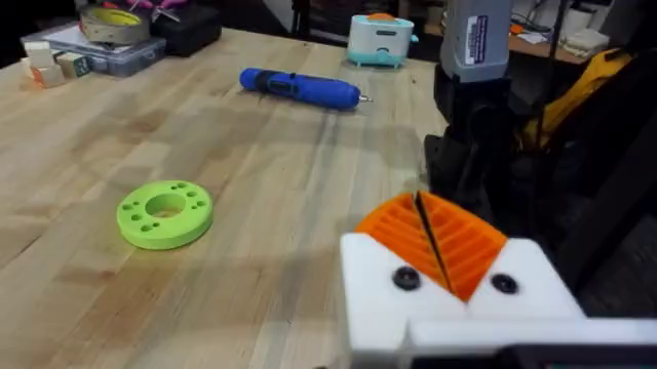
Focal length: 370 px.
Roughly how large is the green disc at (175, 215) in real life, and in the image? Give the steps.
Real size ≈ 8.7 cm
Endpoints: (116, 215), (211, 215)
Apparent size = 211 - 116 = 95 px
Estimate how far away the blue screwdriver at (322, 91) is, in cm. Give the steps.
Real size ≈ 23.4 cm
Endpoints: (239, 79), (371, 99)
Apparent size = sqrt((371 - 239)^2 + (99 - 79)^2) = 134 px
Depth = focal length * real size / apparent size = 370 * 23.4 / 134 = 64.6 cm
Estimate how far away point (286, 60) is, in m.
0.790
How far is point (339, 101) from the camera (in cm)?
61.2
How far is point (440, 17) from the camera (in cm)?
192.3
